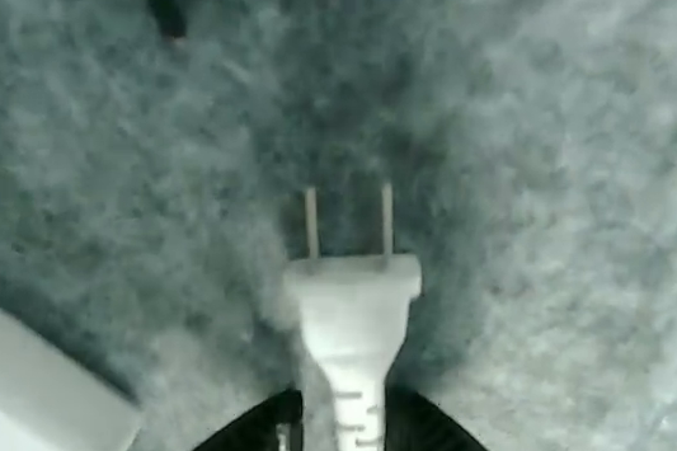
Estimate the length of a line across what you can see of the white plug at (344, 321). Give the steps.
True size: about 1.9 cm
Opposite edges: (302, 335), (409, 301)
Size in pixels = sqrt((409 - 302)^2 + (335 - 301)^2) = 112 px
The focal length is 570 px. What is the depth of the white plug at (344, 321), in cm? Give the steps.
Distance from the camera = focal length * true size / size in pixels = 570 * 1.9 / 112 = 9.7 cm
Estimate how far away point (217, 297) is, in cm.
11.0
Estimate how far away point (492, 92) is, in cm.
9.5
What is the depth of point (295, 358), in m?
0.115
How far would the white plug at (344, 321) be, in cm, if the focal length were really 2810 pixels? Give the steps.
Distance from the camera = focal length * true size / size in pixels = 2810 * 1.9 / 112 = 47.7 cm
